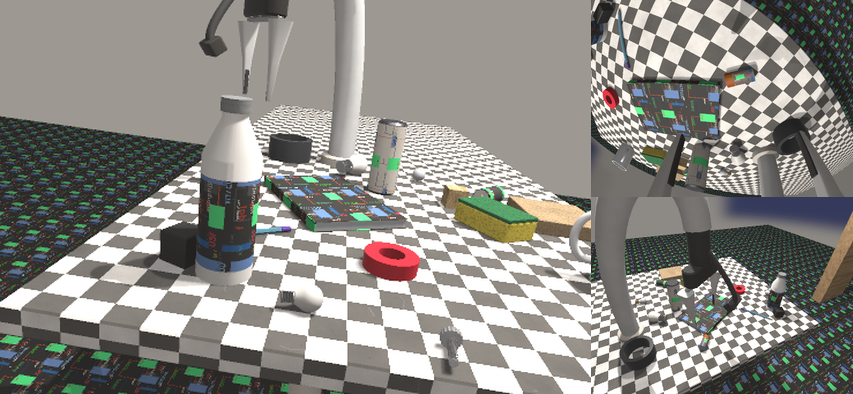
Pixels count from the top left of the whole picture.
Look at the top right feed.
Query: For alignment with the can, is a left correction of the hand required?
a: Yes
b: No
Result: a: Yes
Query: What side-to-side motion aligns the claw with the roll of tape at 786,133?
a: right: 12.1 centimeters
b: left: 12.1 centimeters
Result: a: right: 12.1 centimeters
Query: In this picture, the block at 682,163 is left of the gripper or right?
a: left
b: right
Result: a: left
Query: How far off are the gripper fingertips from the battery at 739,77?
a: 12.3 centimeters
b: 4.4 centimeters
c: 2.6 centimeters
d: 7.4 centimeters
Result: a: 12.3 centimeters
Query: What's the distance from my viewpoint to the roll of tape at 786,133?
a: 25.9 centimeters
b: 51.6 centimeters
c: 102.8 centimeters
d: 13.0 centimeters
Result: a: 25.9 centimeters
